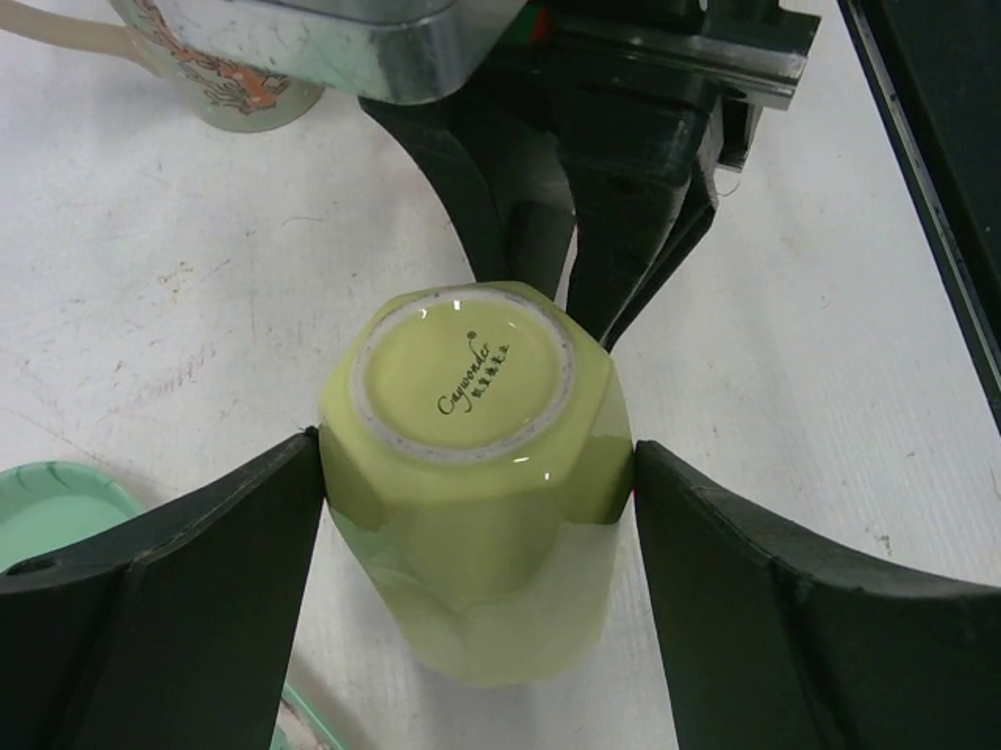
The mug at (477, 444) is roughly 6.8cm across.
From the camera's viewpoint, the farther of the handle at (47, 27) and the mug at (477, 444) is the handle.
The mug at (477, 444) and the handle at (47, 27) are 25.3cm apart.
